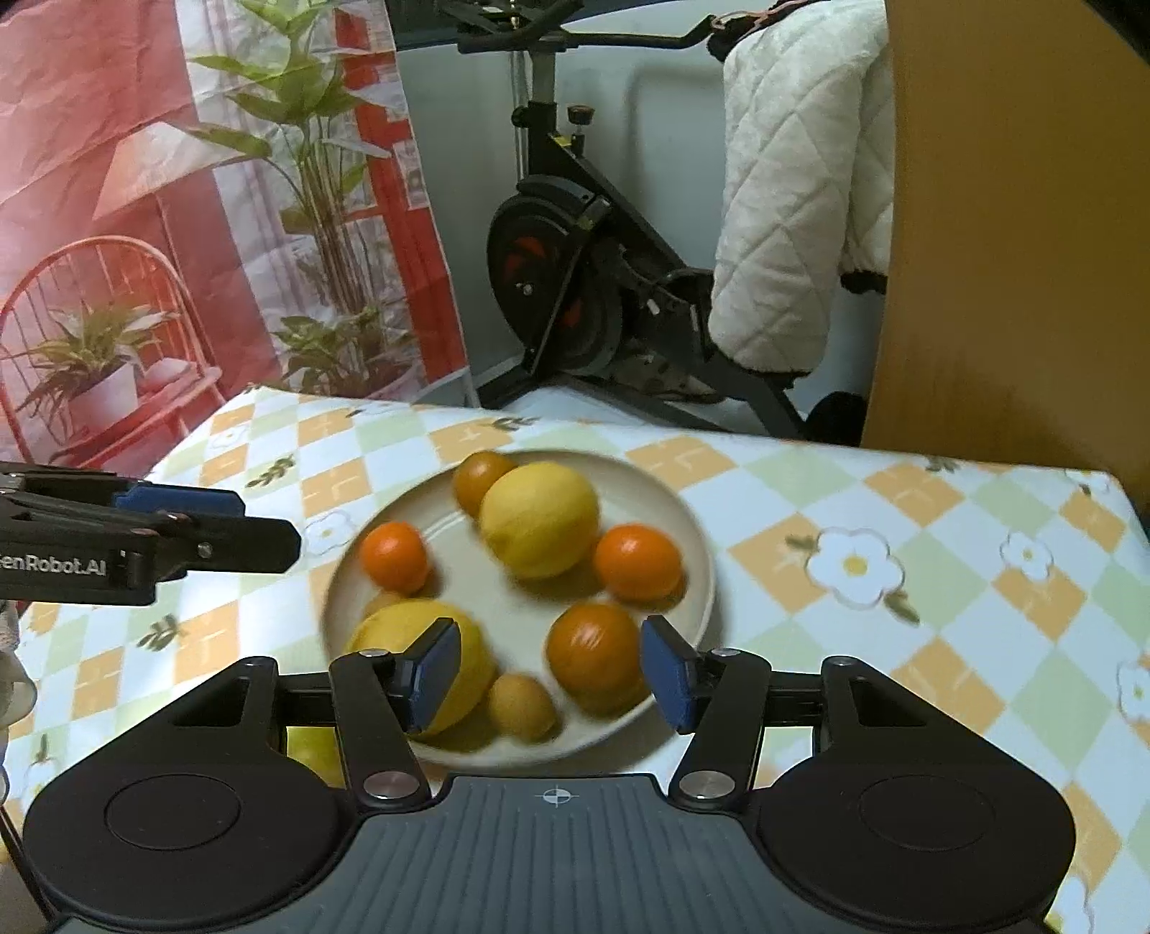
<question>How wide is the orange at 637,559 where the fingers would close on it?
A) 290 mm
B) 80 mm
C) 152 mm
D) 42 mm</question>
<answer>D</answer>
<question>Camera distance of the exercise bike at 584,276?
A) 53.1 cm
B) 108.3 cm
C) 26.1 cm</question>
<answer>B</answer>
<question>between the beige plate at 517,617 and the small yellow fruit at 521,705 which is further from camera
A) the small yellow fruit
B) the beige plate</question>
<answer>B</answer>
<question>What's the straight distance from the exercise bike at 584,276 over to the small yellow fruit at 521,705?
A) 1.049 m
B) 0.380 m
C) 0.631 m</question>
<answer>A</answer>
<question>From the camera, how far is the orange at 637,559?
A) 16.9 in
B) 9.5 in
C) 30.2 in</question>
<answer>B</answer>
